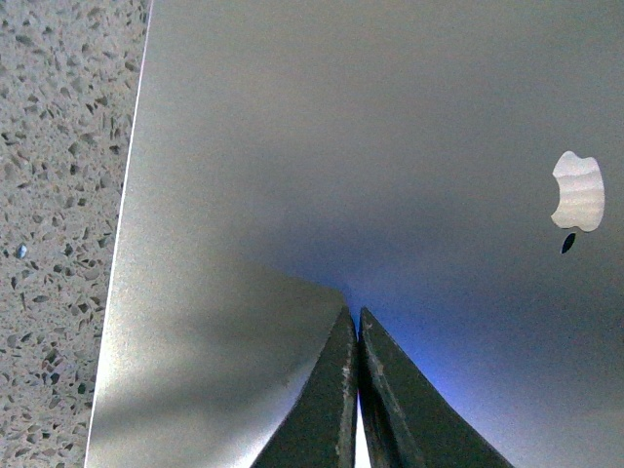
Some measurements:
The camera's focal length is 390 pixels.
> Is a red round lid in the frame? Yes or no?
No
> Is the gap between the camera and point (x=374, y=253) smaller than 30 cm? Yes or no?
Yes
